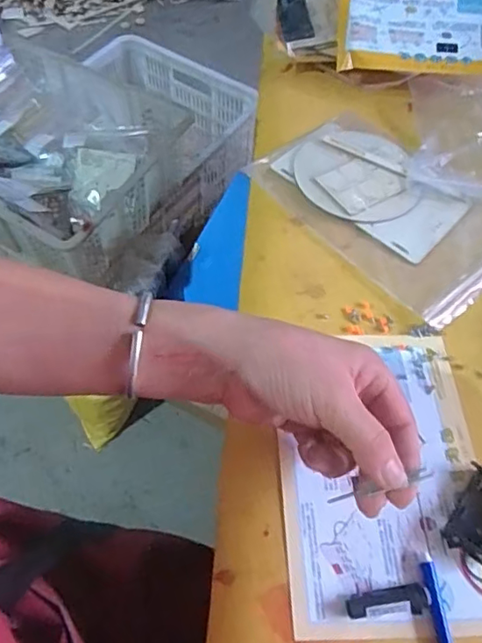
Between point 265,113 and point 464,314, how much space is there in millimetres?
341

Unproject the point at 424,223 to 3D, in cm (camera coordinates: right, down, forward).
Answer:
(16.6, -9.2, 51.6)

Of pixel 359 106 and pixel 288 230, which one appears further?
pixel 359 106

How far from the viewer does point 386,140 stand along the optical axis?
22.25 inches

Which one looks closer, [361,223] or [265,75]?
[361,223]

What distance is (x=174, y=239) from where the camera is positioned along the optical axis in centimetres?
101.0

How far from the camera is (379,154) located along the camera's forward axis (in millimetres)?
550

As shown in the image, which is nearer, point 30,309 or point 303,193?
point 30,309

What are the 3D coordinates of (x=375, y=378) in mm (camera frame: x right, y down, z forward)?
(80, 33, 342)

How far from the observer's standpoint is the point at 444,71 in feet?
1.925

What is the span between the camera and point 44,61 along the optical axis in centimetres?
110.2

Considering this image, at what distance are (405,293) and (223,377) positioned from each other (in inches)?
8.48

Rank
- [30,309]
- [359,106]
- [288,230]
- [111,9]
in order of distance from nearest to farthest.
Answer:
[30,309]
[288,230]
[359,106]
[111,9]

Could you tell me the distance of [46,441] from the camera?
1.158 m

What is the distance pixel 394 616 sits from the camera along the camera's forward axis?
350 mm

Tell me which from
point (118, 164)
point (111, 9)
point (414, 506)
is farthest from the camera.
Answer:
point (111, 9)

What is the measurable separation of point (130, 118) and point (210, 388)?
819mm

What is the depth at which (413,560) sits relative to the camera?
14.48 inches

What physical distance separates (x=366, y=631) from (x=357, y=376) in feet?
0.507

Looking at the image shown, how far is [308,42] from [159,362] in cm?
44.6

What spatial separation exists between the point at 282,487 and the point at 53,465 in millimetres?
891

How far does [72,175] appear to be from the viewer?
1041 mm

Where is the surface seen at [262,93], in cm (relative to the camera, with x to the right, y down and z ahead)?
(2.4, -26.9, 64.8)
